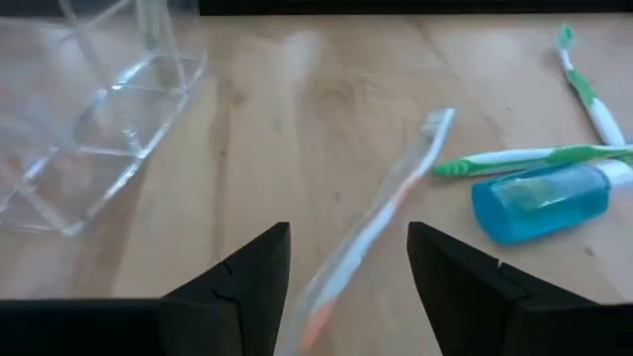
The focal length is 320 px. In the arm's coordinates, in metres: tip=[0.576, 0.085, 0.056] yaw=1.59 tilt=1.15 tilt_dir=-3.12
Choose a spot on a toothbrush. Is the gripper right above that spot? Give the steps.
Toothbrush: at (603, 120)
Going straight down, the gripper lands at: (342, 287)
Gap right in the image ≈ 0.186 m
Gap up in the image ≈ 0.119 m
Image right, in the arm's axes = (cos(yaw), sin(yaw)) = (cos(1.59), sin(1.59)) = (-0.019, 1.000)
Image up, in the arm's axes = (-sin(yaw), cos(yaw)) = (-1.000, -0.019)
Move = gap right * image right + gap up * image up = 0.186 * (-0.019, 1.000) + 0.119 * (-1.000, -0.019) = (-0.123, 0.184) m
New position = tip + move = (0.576, 0.085) + (-0.123, 0.184) = (0.453, 0.269) m
Length of the move = sqrt((-0.123)^2 + 0.184^2) = 0.221 m
Lined up (within 0.02 m)? 0.221 >= 0.02, so no
